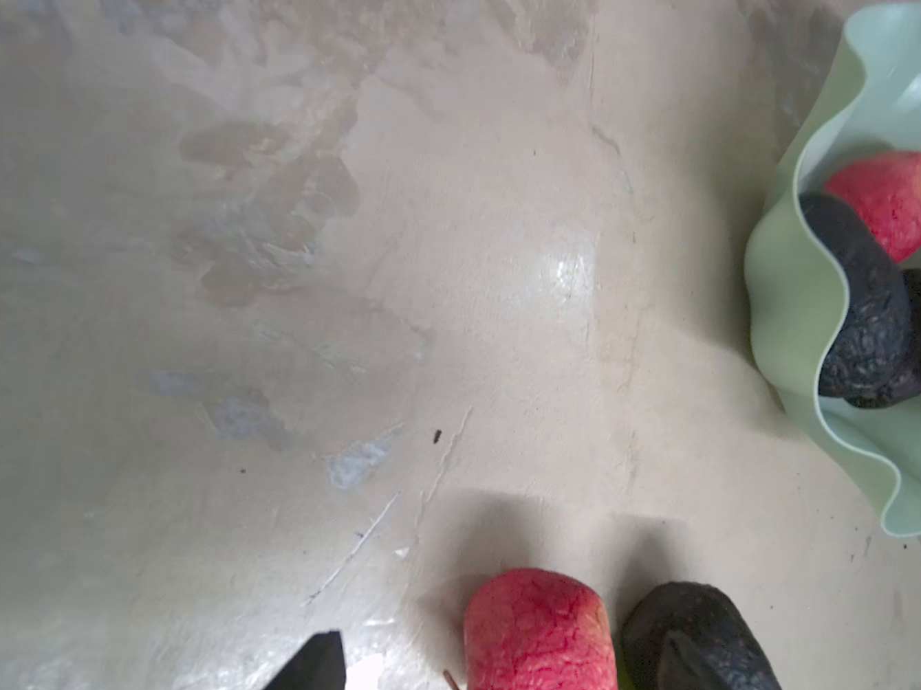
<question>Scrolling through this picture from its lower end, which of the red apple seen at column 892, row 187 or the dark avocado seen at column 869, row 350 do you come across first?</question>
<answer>the dark avocado</answer>
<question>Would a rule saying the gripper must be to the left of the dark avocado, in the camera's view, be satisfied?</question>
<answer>yes</answer>
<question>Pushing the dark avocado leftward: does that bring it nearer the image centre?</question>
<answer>yes</answer>
